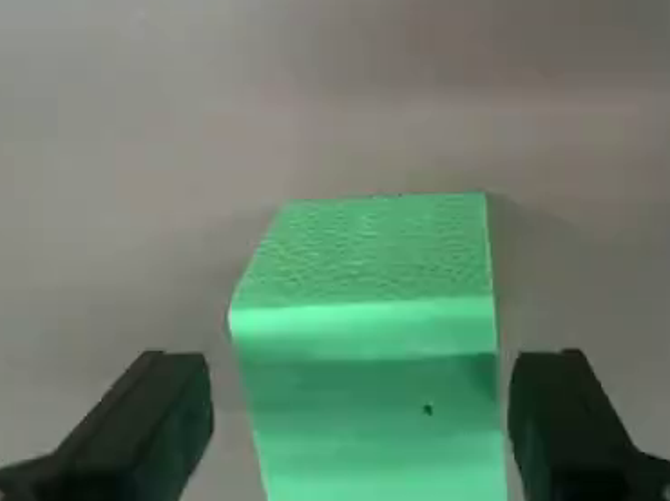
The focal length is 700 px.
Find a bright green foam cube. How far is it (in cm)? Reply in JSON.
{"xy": [375, 349], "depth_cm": 15.7}
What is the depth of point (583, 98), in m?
0.19
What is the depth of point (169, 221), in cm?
21.2
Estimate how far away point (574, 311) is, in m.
0.21
